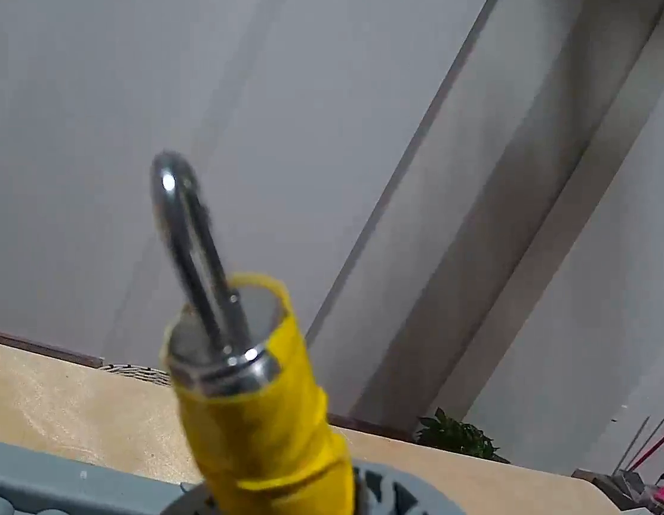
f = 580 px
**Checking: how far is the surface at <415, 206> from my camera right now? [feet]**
6.5 feet

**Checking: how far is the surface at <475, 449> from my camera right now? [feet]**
6.3 feet

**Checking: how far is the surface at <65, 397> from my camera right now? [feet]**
1.1 feet

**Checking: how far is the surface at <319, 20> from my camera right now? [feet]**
4.7 feet

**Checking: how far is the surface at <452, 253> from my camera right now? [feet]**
6.9 feet

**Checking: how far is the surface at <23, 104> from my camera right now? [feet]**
4.7 feet

